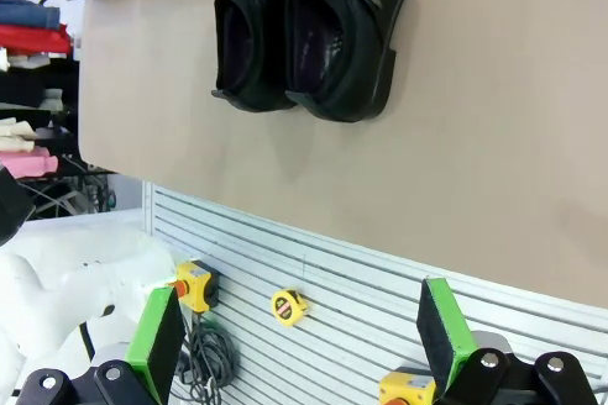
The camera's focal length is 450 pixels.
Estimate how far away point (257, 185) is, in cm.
56.8
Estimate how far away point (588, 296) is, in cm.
30.8
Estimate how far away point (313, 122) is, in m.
0.500
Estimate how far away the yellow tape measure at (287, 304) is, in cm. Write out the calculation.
Actual span ≈ 5.8 cm
Edges: (278, 291), (298, 320)
Apparent span = √((298 - 278)² + (320 - 291)²) = 35 px
Depth = focal length · actual span / apparent span = 450 · 5.8 / 35 = 74.6 cm
